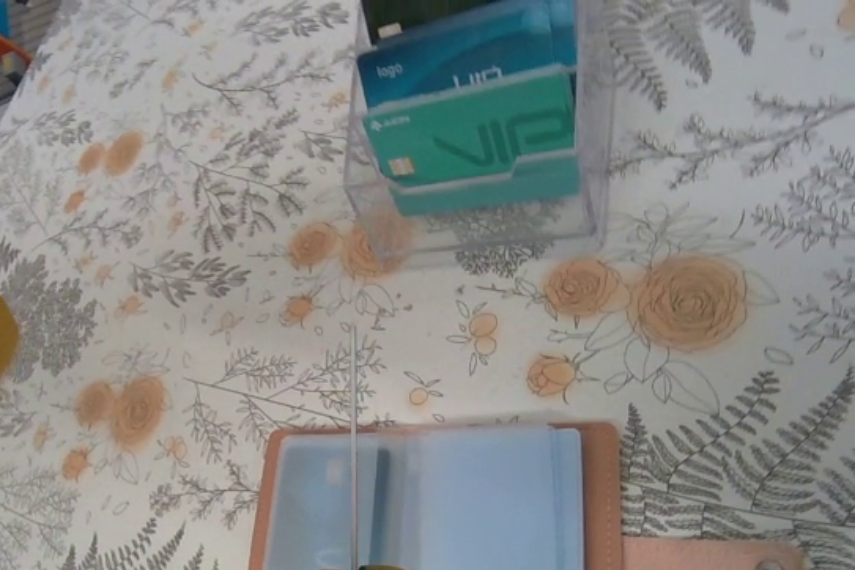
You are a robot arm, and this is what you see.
How broad is the teal credit card (inches)? 1.5 inches
Estimate the physical length of the teal credit card from the picture. I need it in inches. 3.4 inches
what depth is the teal credit card at
I need it in inches. 10.3 inches
